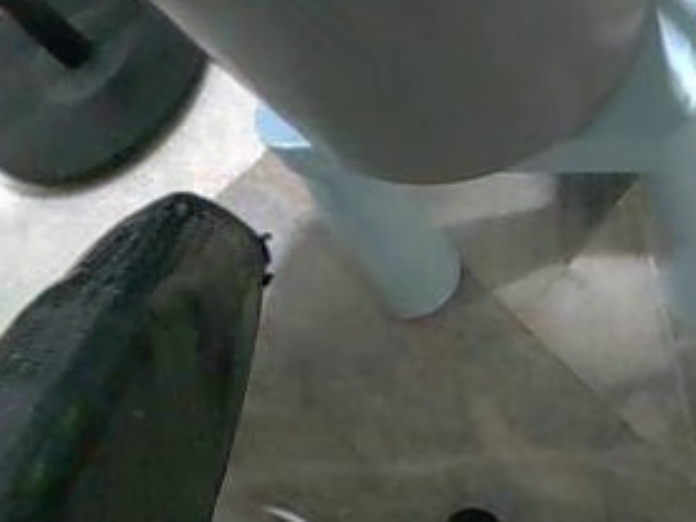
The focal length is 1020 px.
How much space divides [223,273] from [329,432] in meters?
0.806

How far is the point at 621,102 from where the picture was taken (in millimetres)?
580

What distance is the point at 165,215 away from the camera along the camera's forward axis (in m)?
0.092

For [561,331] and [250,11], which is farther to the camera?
[561,331]

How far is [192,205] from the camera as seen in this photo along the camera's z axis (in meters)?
0.095

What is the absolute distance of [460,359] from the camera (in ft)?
2.821

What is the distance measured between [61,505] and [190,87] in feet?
3.405

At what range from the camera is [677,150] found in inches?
23.11

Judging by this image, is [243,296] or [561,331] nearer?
[243,296]

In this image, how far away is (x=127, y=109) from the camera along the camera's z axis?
3.565 ft

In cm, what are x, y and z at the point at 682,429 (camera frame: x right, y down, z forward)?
(25.6, 13.1, 76.3)

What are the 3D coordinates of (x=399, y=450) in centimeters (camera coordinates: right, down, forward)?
(4.4, 15.6, 85.4)

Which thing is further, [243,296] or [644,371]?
[644,371]

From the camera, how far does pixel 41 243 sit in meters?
1.097

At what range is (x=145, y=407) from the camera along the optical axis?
0.248ft

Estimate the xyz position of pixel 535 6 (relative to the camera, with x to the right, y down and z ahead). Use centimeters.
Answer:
(8.5, -11.6, 45.9)

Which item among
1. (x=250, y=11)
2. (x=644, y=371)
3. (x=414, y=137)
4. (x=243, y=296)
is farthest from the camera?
(x=644, y=371)

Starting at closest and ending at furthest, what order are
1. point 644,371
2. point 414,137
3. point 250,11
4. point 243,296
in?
point 243,296 < point 250,11 < point 414,137 < point 644,371

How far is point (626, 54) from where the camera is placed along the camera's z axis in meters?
0.563

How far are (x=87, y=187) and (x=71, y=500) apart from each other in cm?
106.5

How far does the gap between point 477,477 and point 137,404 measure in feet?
2.529

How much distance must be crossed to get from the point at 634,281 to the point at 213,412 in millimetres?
771
